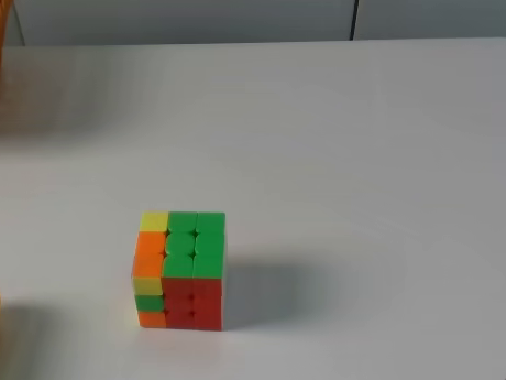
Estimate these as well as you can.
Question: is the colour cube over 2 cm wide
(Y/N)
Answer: Y

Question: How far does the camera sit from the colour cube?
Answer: Around 39.2 cm

